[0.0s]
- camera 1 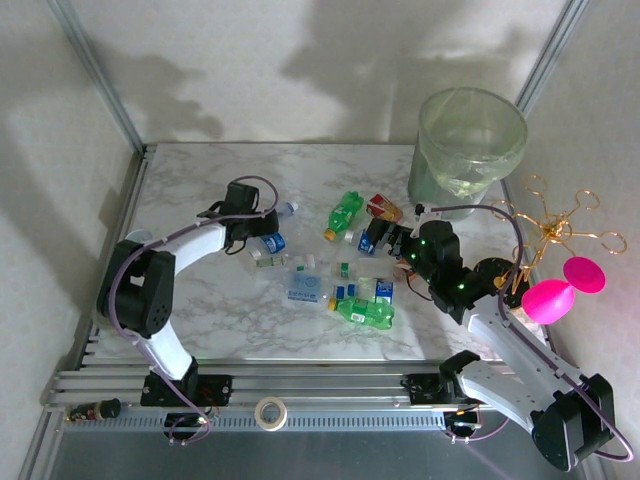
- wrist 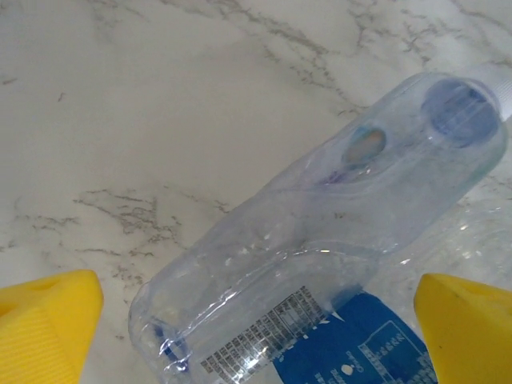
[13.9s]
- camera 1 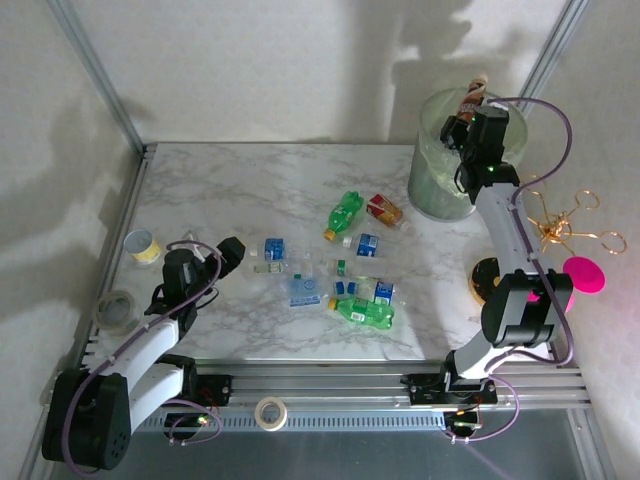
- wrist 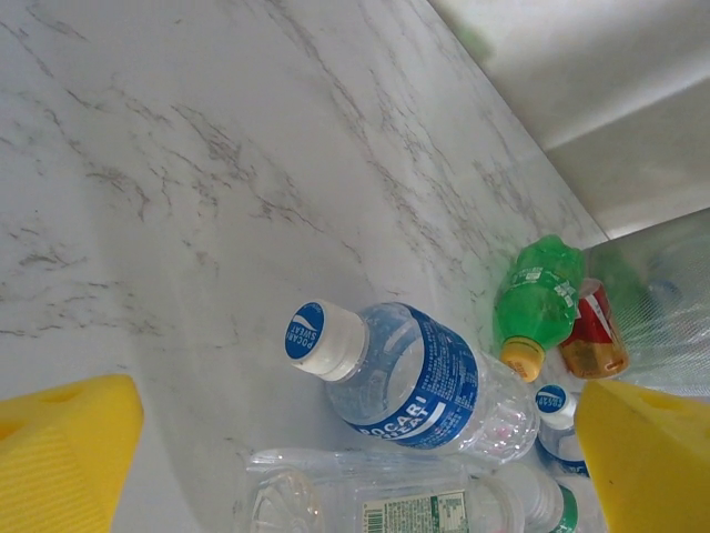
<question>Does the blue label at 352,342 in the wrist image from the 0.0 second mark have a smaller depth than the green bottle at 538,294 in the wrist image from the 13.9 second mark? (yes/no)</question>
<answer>yes</answer>
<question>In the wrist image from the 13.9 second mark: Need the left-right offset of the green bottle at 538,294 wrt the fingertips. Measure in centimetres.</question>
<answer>right 14.4 cm</answer>
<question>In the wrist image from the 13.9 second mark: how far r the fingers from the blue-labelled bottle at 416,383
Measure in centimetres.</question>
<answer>9.2 cm</answer>
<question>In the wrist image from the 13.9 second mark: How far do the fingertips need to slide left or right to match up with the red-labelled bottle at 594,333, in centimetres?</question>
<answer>right 23.5 cm</answer>
